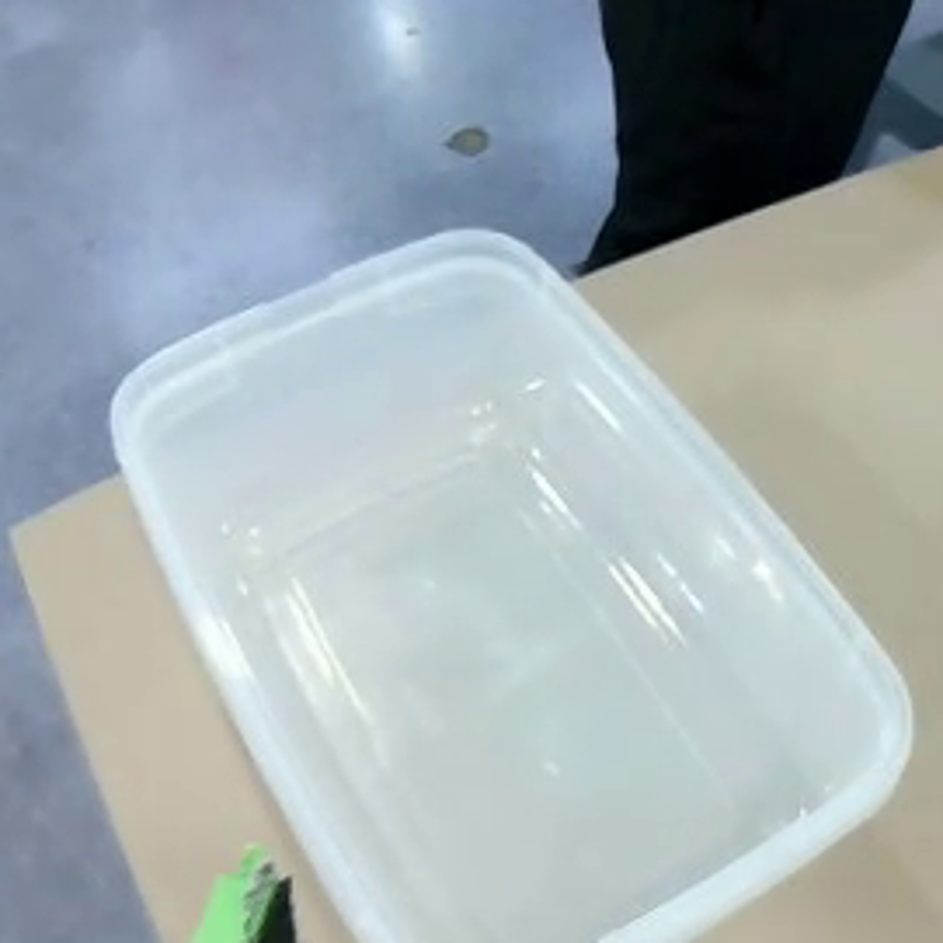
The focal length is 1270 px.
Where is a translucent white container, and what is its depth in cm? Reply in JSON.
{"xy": [555, 697], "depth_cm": 56.5}
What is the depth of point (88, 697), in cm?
56.0
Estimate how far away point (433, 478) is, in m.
0.63
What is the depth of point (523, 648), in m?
0.58
